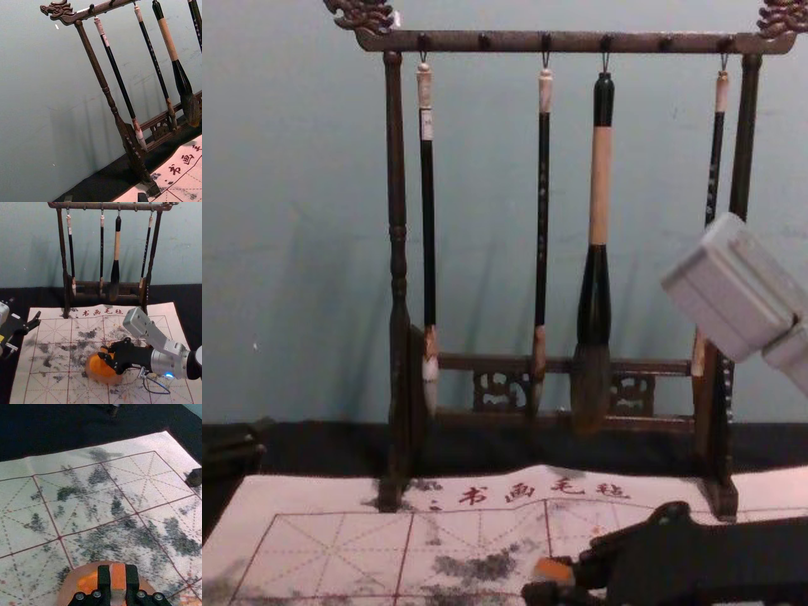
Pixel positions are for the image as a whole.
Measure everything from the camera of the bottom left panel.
Relative to the camera, pixel x=14, y=434 sits at a depth of 36.9 cm.
The picture puts the dish at x=65, y=594 at a depth of 21.6 cm.
Pixel x=60, y=430 lies at a distance from the dish at x=65, y=594 of about 26.4 cm.
Pixel x=46, y=573 lies at roughly 23.9 cm from the camera.
